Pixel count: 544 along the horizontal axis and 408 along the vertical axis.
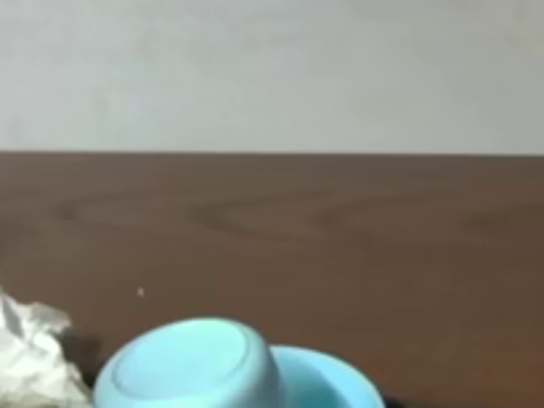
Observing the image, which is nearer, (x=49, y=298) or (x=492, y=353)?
(x=492, y=353)

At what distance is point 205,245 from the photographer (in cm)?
57.1

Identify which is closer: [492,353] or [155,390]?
[155,390]

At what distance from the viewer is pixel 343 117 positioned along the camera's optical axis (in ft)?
2.166

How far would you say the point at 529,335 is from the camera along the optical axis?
0.414 meters

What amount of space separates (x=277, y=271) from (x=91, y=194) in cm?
21.3

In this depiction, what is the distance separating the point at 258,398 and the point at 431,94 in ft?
1.300

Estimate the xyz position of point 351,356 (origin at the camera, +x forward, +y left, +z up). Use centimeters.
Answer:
(42.8, -4.0, -7.6)

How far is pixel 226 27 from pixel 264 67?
0.038 metres

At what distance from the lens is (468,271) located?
48.2 centimetres

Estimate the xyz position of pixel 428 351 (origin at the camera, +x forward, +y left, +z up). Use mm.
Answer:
(419, -78, -73)

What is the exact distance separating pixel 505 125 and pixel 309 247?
0.593ft

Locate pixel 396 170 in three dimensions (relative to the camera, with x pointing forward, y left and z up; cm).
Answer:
(62.6, -9.2, 2.4)

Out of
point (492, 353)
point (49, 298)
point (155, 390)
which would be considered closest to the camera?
point (155, 390)

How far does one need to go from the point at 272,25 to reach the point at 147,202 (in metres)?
0.156

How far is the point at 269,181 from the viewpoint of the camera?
649 mm

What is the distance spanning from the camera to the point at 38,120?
776 millimetres

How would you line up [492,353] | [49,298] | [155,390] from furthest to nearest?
[49,298] → [492,353] → [155,390]

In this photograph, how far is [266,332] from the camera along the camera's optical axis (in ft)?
1.521

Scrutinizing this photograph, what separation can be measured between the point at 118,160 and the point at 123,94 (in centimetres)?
5.3

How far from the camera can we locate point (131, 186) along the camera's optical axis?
0.682 metres

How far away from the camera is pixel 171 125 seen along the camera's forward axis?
72.6 centimetres
